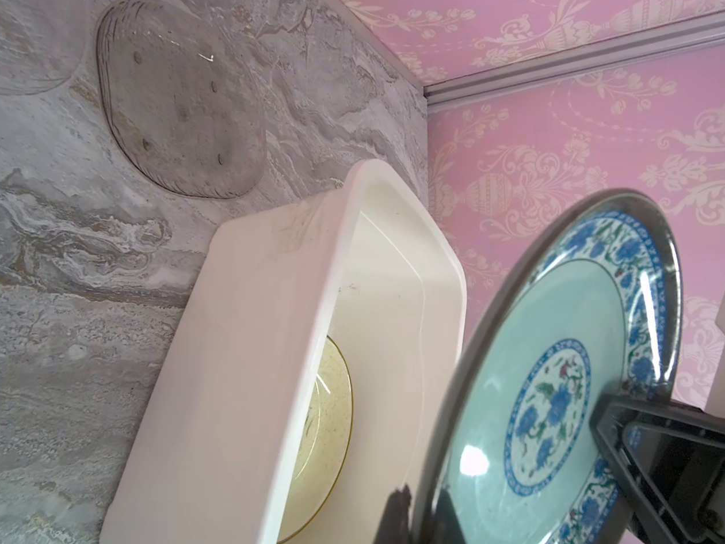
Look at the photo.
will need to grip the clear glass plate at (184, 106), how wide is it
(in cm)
15 centimeters.
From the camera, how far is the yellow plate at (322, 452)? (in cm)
40 centimeters.
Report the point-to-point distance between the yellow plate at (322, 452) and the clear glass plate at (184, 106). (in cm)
33 centimeters.
